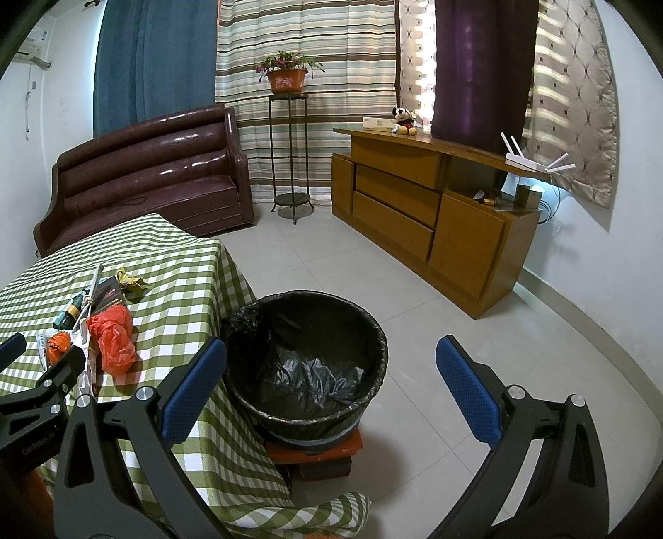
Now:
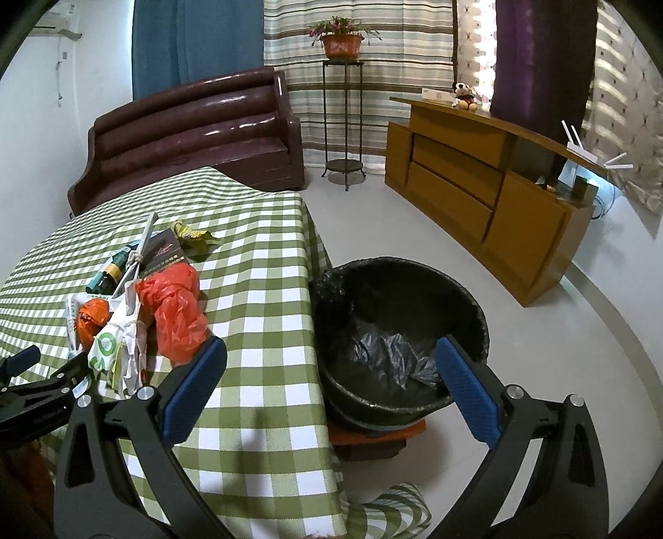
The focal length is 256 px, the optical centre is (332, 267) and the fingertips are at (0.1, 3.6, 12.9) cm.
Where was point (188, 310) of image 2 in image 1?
[120, 339]
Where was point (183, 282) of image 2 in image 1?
[117, 319]
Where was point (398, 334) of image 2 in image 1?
[316, 359]
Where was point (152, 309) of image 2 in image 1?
[97, 338]
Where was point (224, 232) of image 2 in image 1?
[155, 278]
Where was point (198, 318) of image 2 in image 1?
[127, 344]
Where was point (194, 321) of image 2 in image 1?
[124, 347]
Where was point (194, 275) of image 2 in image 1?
[127, 313]
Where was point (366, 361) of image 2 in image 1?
[288, 384]
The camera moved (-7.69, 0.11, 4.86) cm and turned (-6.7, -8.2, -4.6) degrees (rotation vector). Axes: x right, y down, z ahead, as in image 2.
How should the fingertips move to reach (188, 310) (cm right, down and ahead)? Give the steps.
In image 1: (120, 339)
Lens distortion: too large to triangulate
Depth by eye ≈ 14.4 cm
Right of the camera ≈ -9.3 cm
Down from the camera ≈ 2.8 cm
From the fingertips = (right, down, depth) - fingertips = (-9.3, 2.8, 14.4) - (0.1, 3.6, 12.9) = (-9.4, -0.8, 1.5) cm
Between the fingers? no
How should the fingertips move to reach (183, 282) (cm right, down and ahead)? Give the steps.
In image 1: (117, 319)
Lens distortion: too large to triangulate
Depth by eye ≈ 15.7 cm
Right of the camera ≈ -10.5 cm
Down from the camera ≈ 1.1 cm
From the fingertips = (right, down, depth) - fingertips = (-10.5, 1.1, 15.7) - (0.1, 3.6, 12.9) = (-10.6, -2.5, 2.8) cm
Between the fingers? no
